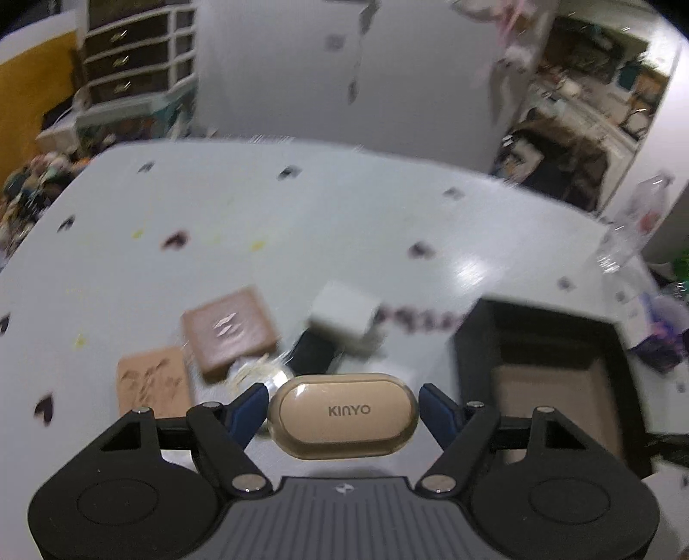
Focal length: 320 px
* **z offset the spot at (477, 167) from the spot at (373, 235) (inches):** 27.1
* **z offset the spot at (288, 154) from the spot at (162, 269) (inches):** 6.5
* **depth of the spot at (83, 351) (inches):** 9.1
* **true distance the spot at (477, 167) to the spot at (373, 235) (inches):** 37.7
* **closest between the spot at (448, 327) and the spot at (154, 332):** spot at (154, 332)
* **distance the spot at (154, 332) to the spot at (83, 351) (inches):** 3.2
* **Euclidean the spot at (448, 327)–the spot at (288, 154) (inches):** 14.4
